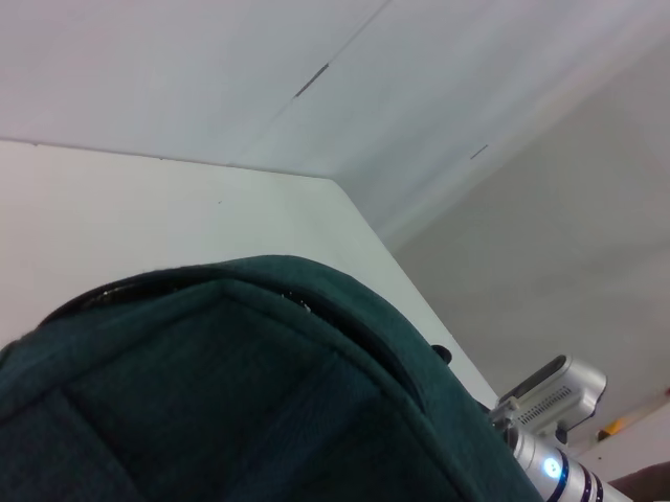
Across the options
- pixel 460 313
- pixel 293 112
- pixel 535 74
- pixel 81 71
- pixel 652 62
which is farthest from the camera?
pixel 460 313

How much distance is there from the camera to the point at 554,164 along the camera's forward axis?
160.5 cm

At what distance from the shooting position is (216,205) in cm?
58.8

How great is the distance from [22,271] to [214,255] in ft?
0.606

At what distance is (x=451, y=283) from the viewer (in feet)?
5.660

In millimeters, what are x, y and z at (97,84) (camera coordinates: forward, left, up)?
(430, 154, 114)

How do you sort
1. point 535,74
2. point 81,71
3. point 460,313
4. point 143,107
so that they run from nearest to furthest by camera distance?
point 81,71
point 143,107
point 535,74
point 460,313

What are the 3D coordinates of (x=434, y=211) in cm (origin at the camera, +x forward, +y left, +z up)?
(161.5, -27.0, 10.7)

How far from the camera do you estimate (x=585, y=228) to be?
1591 mm

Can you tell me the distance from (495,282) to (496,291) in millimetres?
22

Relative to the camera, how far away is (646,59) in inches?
59.46

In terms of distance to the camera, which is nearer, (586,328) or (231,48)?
(231,48)

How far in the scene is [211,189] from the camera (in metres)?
0.601

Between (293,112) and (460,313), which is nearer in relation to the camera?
(293,112)

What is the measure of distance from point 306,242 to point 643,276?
1168mm

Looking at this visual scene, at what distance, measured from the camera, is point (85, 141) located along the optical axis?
47.7 cm

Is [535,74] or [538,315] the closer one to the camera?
[535,74]

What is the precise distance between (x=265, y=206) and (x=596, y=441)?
4.463ft

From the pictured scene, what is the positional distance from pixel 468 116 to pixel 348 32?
518 millimetres

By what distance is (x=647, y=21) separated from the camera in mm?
1244

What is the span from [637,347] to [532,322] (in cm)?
24.8

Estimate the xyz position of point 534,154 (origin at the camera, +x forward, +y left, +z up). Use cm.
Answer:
(162.0, -52.0, 25.3)

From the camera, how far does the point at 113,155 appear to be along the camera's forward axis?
510mm
